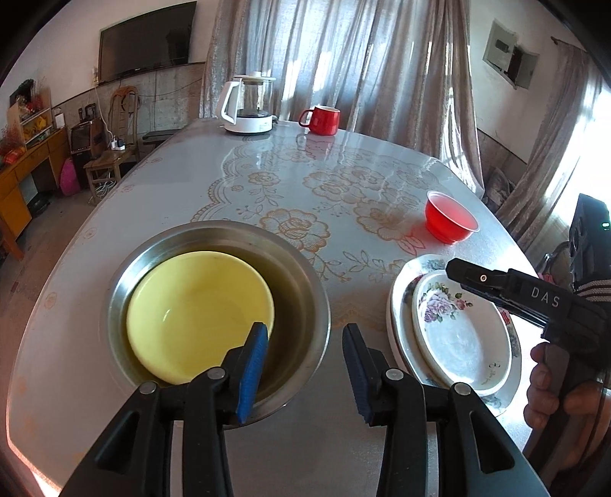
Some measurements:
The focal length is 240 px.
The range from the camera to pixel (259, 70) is 1.25 meters.
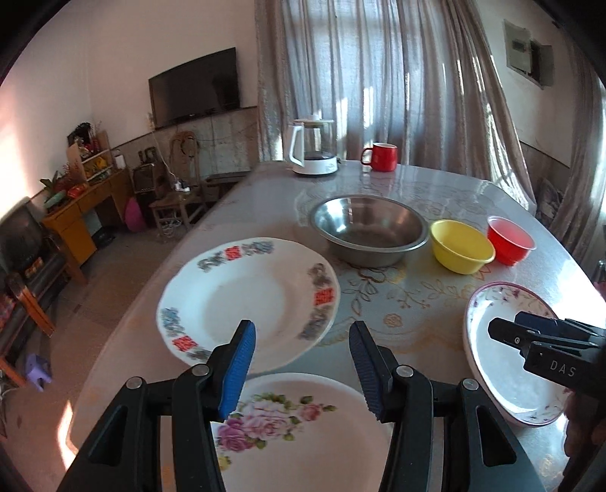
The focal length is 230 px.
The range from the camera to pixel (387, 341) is 0.22 meters.
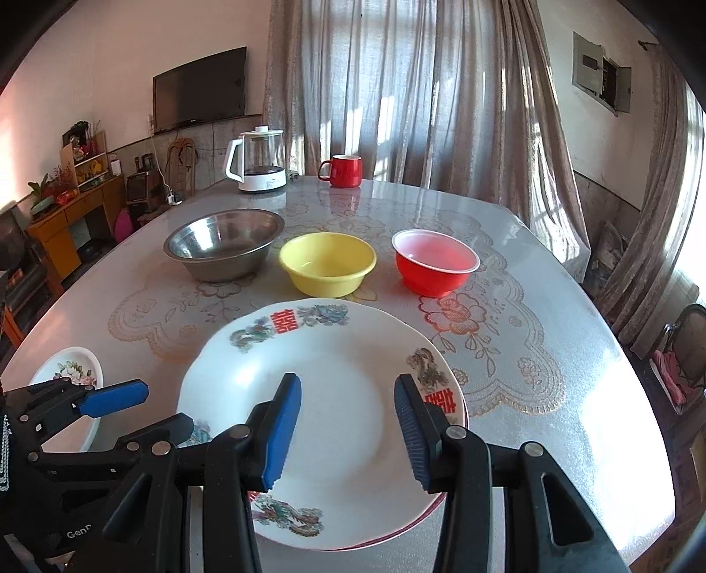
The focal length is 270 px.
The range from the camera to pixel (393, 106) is 1.38 meters.
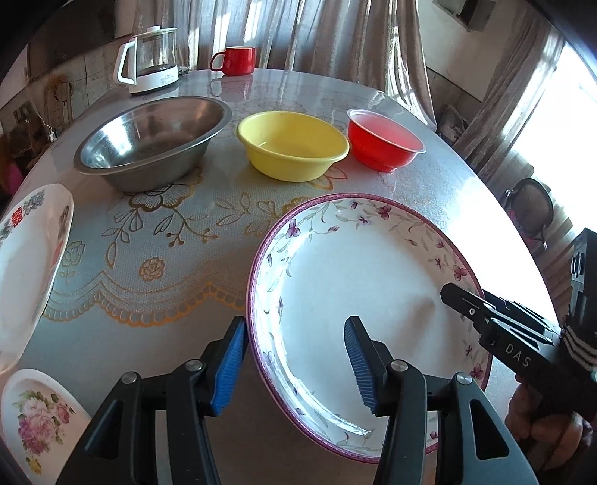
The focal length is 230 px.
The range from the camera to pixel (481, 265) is 0.23 meters.
